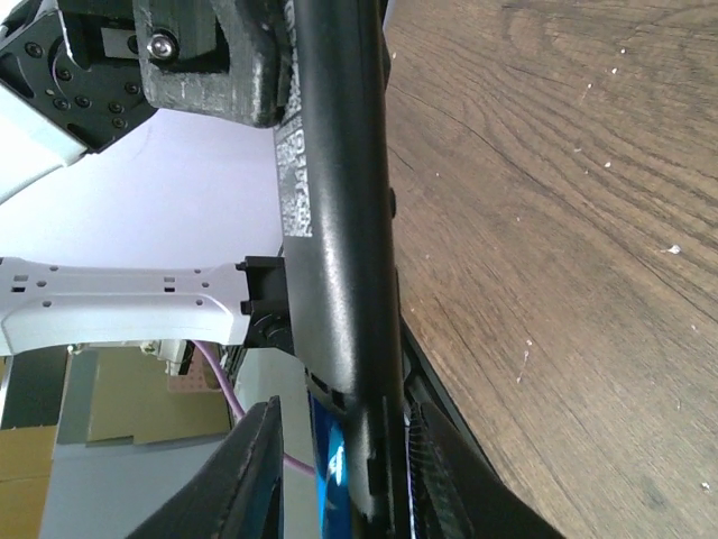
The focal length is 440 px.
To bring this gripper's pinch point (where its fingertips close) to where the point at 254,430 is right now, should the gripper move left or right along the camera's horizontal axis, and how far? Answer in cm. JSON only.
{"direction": "left", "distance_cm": 1.9}

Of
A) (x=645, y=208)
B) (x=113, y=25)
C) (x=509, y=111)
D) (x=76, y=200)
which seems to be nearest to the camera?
(x=113, y=25)

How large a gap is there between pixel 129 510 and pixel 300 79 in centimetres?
366.6

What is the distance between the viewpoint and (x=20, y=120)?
21.4 cm

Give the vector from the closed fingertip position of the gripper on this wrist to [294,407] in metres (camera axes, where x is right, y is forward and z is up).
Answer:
(-0.094, 0.554, -0.170)

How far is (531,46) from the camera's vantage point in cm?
34.1

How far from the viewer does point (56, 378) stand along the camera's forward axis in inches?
36.58

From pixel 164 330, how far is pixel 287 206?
0.330 m

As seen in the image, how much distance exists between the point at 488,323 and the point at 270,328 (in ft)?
0.628

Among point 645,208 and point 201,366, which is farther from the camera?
point 201,366

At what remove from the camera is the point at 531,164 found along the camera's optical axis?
329mm

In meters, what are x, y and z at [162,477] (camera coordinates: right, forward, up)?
(-1.424, 3.172, -1.523)

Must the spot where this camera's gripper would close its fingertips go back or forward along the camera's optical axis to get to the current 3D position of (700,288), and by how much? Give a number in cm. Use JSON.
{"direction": "forward", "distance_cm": 13.1}

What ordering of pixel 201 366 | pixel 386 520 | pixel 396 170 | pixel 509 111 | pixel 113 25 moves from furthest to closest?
pixel 201 366 → pixel 396 170 → pixel 509 111 → pixel 113 25 → pixel 386 520

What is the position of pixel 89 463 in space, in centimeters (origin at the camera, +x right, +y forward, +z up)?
(-193.0, 312.3, -139.6)

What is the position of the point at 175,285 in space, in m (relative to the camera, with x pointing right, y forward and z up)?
(-0.156, 0.376, -0.014)

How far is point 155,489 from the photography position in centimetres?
309.7

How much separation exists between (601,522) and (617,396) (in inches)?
2.93

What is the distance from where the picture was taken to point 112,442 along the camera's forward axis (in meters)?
3.247

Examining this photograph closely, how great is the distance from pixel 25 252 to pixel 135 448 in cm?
323.2

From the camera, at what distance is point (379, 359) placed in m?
0.082

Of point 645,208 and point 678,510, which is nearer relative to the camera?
point 678,510

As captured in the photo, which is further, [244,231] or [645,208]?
[244,231]

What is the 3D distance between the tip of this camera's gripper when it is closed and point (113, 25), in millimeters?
195

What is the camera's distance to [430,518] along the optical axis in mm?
82

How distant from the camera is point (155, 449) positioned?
3.325 metres

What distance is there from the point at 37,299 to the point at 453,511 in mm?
372
